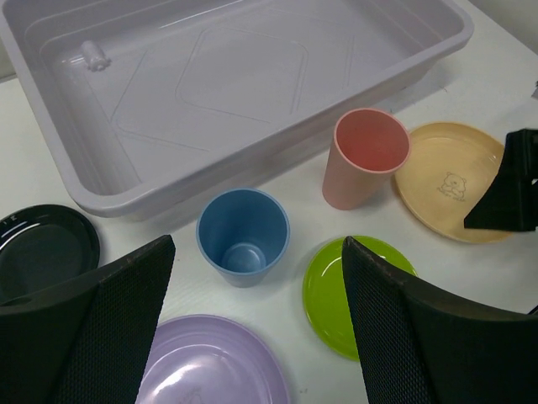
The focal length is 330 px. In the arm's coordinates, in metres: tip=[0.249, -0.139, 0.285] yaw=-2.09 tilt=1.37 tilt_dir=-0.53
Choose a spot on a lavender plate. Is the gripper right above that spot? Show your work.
Lavender plate: pixel (206, 359)
Going straight down, the gripper lands at: (248, 327)
Error right in the picture ≈ -0.046 m
Error up in the picture ≈ -0.037 m
Picture right, in the arm's axes = (cos(yaw), sin(yaw)) = (cos(-2.09), sin(-2.09)) = (-0.496, -0.868)
Picture up, in the arm's axes = (-sin(yaw), cos(yaw)) = (0.868, -0.496)
Move = error right * picture right + error up * picture up = -0.046 * (-0.496, -0.868) + (-0.037) * (0.868, -0.496) = (-0.009, 0.058) m
Goal = tip + move = (0.249, -0.139) + (-0.009, 0.058) = (0.240, -0.081) m
Distance to move = sqrt((-0.009)^2 + 0.058^2) = 0.059 m
Lined up (within 0.02 m)? 0.059 >= 0.02, so no
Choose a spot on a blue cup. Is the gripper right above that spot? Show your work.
Blue cup: pixel (244, 225)
Going straight down, the gripper lands at: (248, 327)
Error right in the picture ≈ -0.010 m
Error up in the picture ≈ 0.107 m
Picture right, in the arm's axes = (cos(yaw), sin(yaw)) = (cos(-2.09), sin(-2.09)) = (-0.496, -0.868)
Picture up, in the arm's axes = (-sin(yaw), cos(yaw)) = (0.868, -0.496)
Move = error right * picture right + error up * picture up = -0.010 * (-0.496, -0.868) + 0.107 * (0.868, -0.496) = (0.098, -0.044) m
Goal = tip + move = (0.249, -0.139) + (0.098, -0.044) = (0.347, -0.183) m
Distance to move = sqrt(0.098^2 + (-0.044)^2) = 0.107 m
Lined up (within 0.02 m)? 0.107 >= 0.02, so no
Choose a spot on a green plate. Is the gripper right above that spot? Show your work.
Green plate: pixel (324, 292)
Going straight down, the gripper lands at: (248, 327)
Error right in the picture ≈ 0.092 m
Error up in the picture ≈ 0.042 m
Picture right, in the arm's axes = (cos(yaw), sin(yaw)) = (cos(-2.09), sin(-2.09)) = (-0.496, -0.868)
Picture up, in the arm's axes = (-sin(yaw), cos(yaw)) = (0.868, -0.496)
Move = error right * picture right + error up * picture up = 0.092 * (-0.496, -0.868) + 0.042 * (0.868, -0.496) = (-0.009, -0.101) m
Goal = tip + move = (0.249, -0.139) + (-0.009, -0.101) = (0.240, -0.240) m
Distance to move = sqrt((-0.009)^2 + (-0.101)^2) = 0.101 m
Lined up (within 0.02 m)? 0.101 >= 0.02, so no
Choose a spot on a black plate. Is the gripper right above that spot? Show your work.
Black plate: pixel (49, 243)
Going straight down, the gripper lands at: (248, 327)
Error right in the picture ≈ -0.254 m
Error up in the picture ≈ 0.091 m
Picture right, in the arm's axes = (cos(yaw), sin(yaw)) = (cos(-2.09), sin(-2.09)) = (-0.496, -0.868)
Picture up, in the arm's axes = (-sin(yaw), cos(yaw)) = (0.868, -0.496)
Move = error right * picture right + error up * picture up = -0.254 * (-0.496, -0.868) + 0.091 * (0.868, -0.496) = (0.205, 0.175) m
Goal = tip + move = (0.249, -0.139) + (0.205, 0.175) = (0.454, 0.036) m
Distance to move = sqrt(0.205^2 + 0.175^2) = 0.270 m
Lined up (within 0.02 m)? 0.270 >= 0.02, so no
